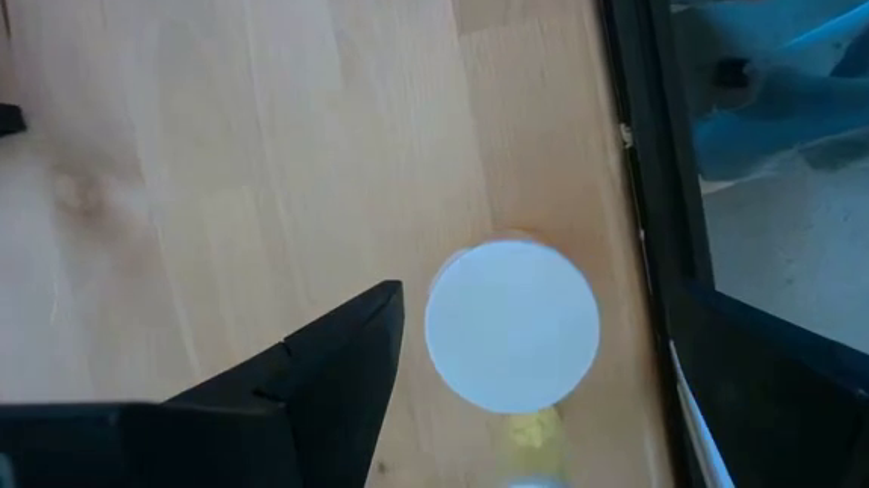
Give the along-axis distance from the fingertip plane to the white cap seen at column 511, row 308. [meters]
0.016
